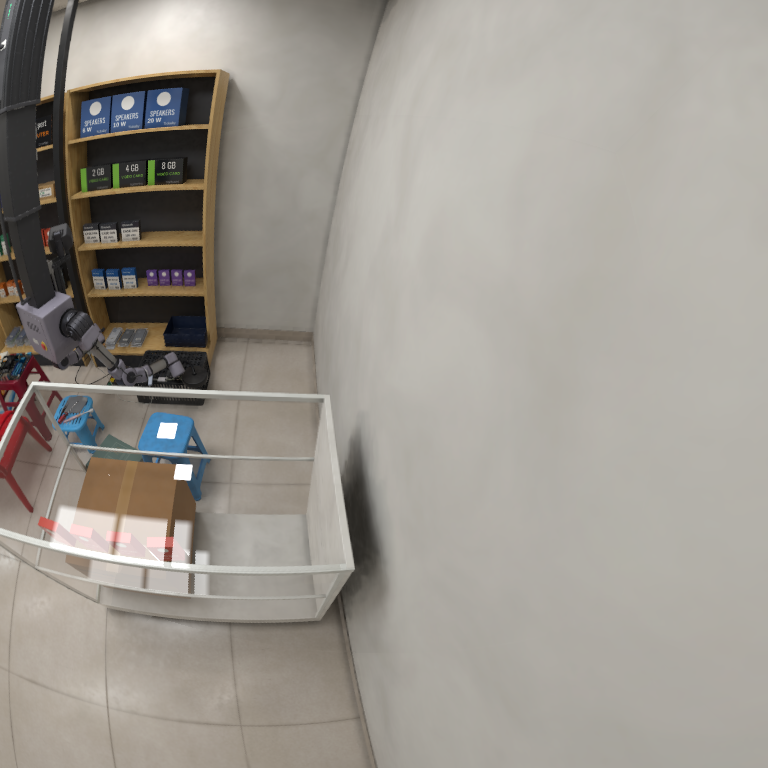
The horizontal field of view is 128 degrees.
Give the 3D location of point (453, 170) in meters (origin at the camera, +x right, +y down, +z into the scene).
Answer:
(0.118, -0.364, 0.498)

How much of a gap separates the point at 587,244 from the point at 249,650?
1.651 m

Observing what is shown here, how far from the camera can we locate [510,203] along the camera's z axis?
36.2cm

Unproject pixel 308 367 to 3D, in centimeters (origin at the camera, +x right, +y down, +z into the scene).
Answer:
(-53.8, -11.8, 239.9)

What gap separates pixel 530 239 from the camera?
13.12 inches

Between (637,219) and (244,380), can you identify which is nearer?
(637,219)

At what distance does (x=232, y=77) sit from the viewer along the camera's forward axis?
3.944ft

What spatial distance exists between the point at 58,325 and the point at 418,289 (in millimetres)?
1428

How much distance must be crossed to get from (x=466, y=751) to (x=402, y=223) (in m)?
1.070

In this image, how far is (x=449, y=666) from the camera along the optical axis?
16.70 inches

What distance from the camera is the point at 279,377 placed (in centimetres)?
225.6

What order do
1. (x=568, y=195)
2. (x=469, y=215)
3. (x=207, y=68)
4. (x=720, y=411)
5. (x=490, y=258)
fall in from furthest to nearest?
(x=207, y=68) → (x=469, y=215) → (x=490, y=258) → (x=568, y=195) → (x=720, y=411)

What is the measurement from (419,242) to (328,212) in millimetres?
1581

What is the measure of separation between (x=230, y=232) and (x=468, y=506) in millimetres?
2129

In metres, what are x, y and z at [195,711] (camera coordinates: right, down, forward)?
(-0.755, 1.311, 0.764)

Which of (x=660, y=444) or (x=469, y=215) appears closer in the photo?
(x=660, y=444)

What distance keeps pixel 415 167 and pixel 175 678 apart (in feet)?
6.358

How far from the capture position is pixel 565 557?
264 millimetres

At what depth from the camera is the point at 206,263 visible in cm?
176.0

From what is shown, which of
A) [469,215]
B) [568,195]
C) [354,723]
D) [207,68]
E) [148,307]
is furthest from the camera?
[148,307]

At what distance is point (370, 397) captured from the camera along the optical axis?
935 millimetres

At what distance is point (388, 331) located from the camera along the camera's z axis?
2.643 feet
